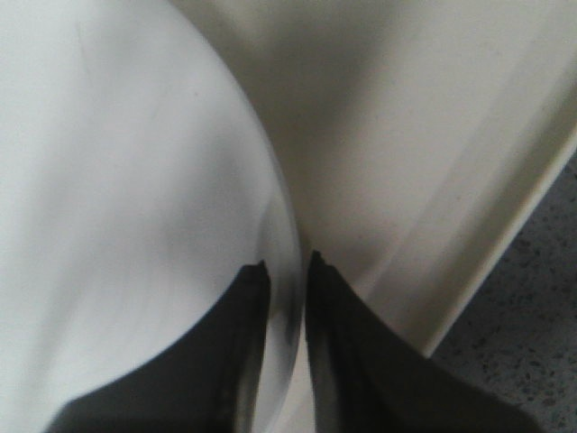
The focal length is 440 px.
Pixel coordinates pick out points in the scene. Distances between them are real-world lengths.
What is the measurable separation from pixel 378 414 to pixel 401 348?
16 millimetres

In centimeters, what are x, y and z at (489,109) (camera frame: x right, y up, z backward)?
(5.3, 2.3, -11.7)

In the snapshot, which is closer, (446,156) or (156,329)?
(446,156)

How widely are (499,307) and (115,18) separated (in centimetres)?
13.7

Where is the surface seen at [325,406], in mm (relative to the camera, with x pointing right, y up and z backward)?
(8, -44, -93)

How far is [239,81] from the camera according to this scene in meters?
0.126

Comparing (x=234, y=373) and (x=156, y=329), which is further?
(x=156, y=329)

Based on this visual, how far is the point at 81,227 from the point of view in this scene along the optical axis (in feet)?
0.467

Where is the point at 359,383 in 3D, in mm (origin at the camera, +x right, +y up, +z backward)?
(11, -30, -71)

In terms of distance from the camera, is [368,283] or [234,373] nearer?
[234,373]

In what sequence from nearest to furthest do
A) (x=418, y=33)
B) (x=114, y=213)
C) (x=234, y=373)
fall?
(x=234, y=373), (x=418, y=33), (x=114, y=213)

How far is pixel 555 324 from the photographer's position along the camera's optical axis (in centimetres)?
12.7

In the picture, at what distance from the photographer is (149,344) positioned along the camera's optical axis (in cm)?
14.4

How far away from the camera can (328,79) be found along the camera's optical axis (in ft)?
0.399

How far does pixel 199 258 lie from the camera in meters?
0.137

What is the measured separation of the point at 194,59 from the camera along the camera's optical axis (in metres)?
0.126

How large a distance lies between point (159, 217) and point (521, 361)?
0.116m

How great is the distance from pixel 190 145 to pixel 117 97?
26 millimetres

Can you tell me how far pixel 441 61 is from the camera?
0.384ft

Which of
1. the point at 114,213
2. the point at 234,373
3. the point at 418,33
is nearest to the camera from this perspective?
the point at 234,373

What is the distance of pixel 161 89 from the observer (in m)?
0.129

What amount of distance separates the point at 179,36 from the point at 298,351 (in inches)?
4.00

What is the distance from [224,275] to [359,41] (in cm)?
7.8
